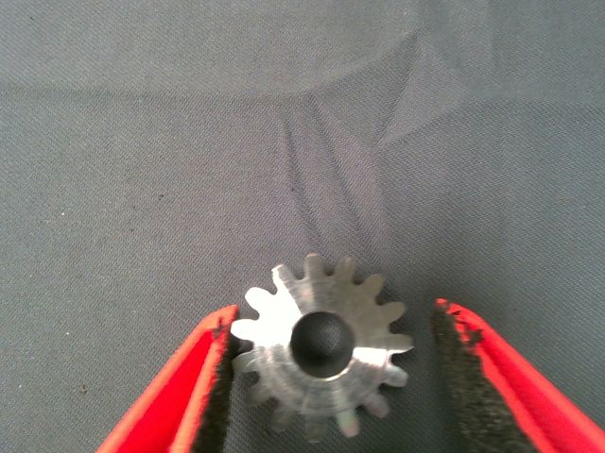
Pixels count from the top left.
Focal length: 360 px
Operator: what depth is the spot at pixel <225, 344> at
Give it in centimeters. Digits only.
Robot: 7.7
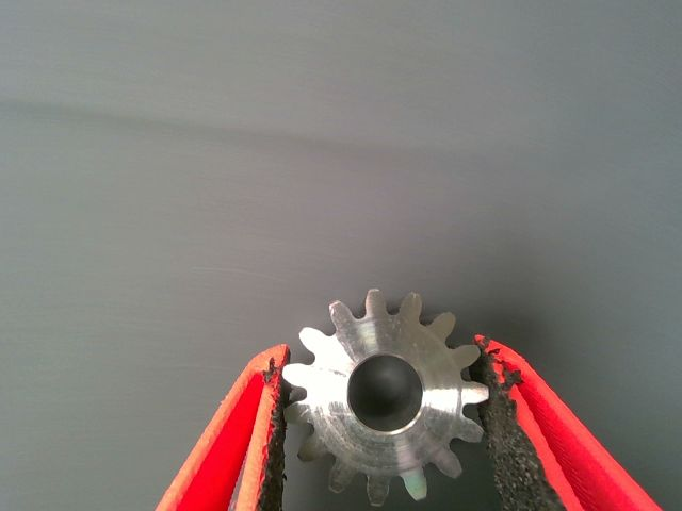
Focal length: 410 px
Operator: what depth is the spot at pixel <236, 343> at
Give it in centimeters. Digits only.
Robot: 11.4
